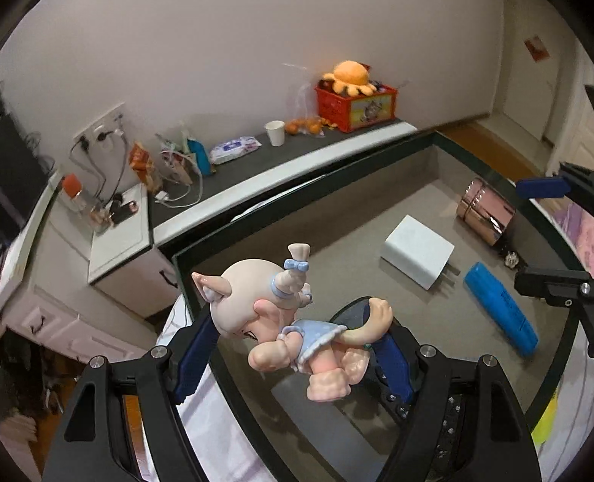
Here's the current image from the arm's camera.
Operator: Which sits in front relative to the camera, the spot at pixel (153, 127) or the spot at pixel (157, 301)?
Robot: the spot at pixel (153, 127)
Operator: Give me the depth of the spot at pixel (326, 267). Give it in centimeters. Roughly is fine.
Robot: 18 cm
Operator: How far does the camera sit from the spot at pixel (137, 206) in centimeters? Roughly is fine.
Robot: 70 cm
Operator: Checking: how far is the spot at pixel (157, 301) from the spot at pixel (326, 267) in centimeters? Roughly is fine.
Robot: 86 cm
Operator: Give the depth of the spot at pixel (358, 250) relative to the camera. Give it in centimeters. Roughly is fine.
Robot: 19 cm
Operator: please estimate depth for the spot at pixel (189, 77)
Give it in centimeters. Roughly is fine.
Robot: 62 cm
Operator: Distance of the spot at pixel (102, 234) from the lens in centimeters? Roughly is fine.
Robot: 65 cm
